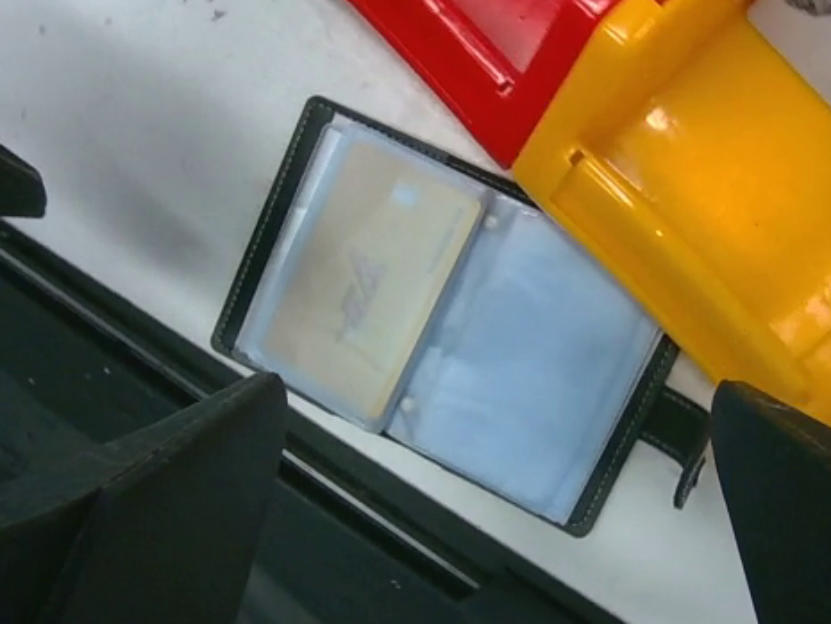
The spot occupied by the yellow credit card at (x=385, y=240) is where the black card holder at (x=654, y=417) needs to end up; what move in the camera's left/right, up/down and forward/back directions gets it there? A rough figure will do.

Left 93 mm / up 61 mm / forward 7 mm

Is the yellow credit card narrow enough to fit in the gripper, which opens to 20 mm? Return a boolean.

False

